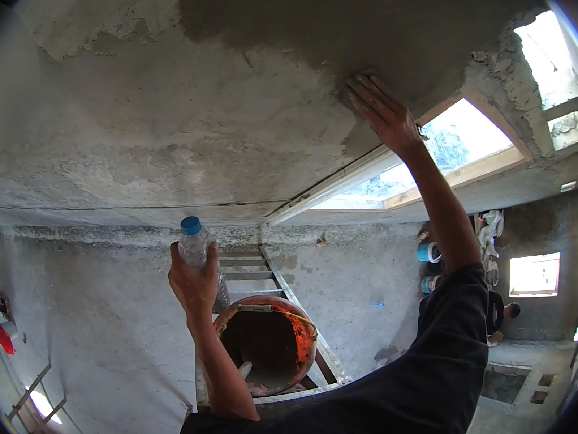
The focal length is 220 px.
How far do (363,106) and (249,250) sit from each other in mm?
2042

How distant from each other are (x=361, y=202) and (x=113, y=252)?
2.286 m

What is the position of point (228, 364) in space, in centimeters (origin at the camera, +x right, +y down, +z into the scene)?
(-9.6, 24.0, 29.5)

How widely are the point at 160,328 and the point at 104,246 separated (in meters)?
0.995

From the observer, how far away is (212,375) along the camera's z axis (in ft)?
0.901

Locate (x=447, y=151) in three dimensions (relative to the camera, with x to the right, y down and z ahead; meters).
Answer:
(2.123, -0.862, 2.333)

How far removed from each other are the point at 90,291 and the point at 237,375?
227.3 cm

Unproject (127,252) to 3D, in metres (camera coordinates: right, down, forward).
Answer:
(-1.589, 0.352, 1.757)

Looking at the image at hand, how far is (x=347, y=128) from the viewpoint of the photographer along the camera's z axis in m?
0.454

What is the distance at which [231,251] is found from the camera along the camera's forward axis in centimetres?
214.3

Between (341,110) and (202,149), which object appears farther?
(202,149)

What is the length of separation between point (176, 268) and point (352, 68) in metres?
0.410

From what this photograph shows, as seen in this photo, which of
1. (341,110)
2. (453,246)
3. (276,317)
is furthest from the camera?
(276,317)

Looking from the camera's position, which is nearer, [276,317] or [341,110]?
[341,110]

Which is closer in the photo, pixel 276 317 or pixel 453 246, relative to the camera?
pixel 453 246

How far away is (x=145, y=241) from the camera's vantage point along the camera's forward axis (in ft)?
5.992

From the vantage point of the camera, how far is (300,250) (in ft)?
7.708

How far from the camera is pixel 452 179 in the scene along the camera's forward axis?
0.923 m

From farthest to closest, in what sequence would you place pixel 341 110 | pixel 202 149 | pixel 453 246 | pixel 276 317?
1. pixel 276 317
2. pixel 202 149
3. pixel 341 110
4. pixel 453 246

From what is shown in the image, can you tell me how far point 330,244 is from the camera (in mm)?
2435

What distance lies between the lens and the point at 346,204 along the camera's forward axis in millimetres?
1414

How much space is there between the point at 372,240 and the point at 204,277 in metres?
2.590

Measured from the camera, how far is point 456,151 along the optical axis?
244.7 cm
